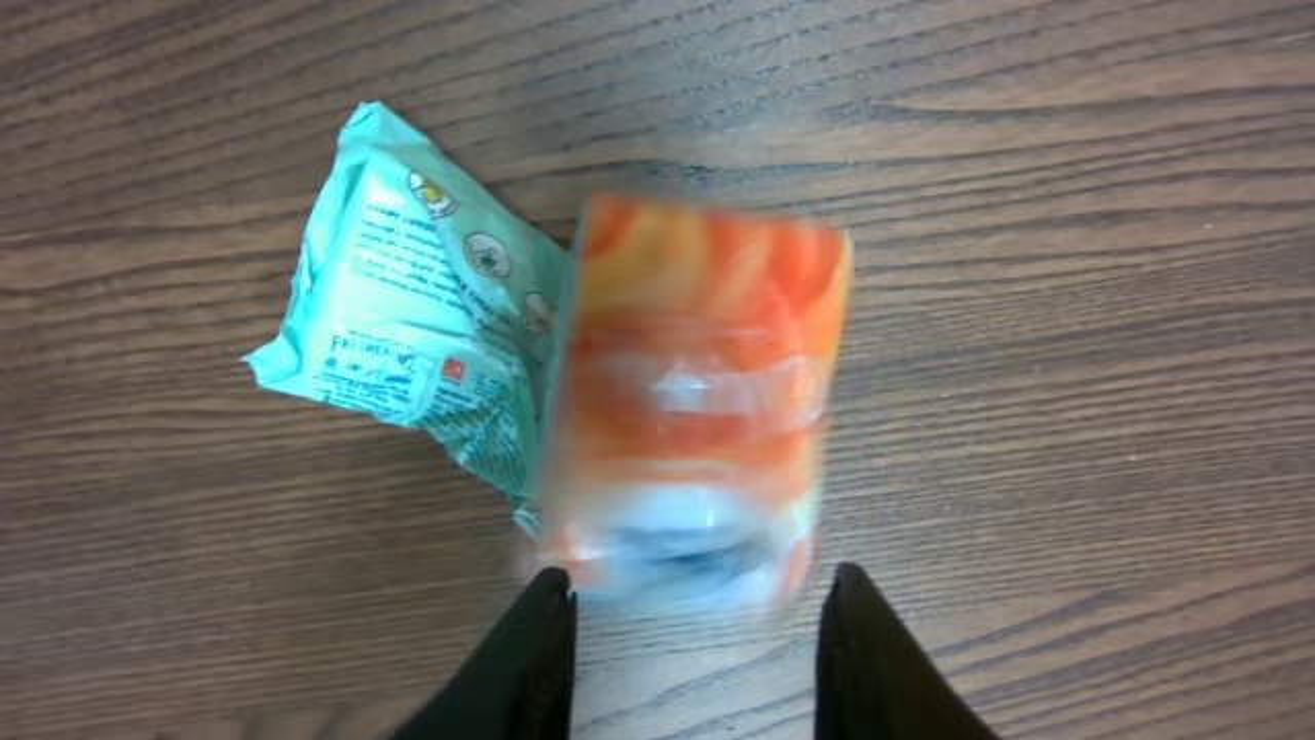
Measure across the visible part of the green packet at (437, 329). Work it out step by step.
Actual span ≈ 6.4 cm
Endpoints: (388, 422), (503, 208)
Span in pixels = √((503 − 388)² + (422 − 208)²) = 243 px
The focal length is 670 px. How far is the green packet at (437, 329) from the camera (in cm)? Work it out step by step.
Depth = focal length × actual span / span in pixels = 670 × 6.4 / 243 = 17.6 cm
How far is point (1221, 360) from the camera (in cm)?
20.4
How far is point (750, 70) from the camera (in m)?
0.18
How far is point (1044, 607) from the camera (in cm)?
22.3
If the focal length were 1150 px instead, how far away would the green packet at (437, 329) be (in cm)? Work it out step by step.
Depth = focal length × actual span / span in pixels = 1150 × 6.4 / 243 = 30.3 cm
